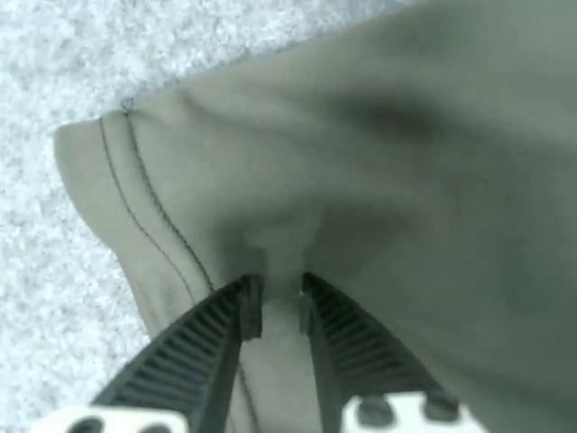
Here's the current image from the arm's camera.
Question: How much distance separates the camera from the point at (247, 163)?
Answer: 12.5 centimetres.

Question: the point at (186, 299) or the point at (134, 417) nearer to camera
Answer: That's the point at (134, 417).

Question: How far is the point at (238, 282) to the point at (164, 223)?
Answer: 3.1 centimetres or so.

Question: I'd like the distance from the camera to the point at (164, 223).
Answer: Estimated at 13.0 centimetres.

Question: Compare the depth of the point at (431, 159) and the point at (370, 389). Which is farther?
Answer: I think the point at (431, 159).

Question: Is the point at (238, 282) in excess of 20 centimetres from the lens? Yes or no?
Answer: no

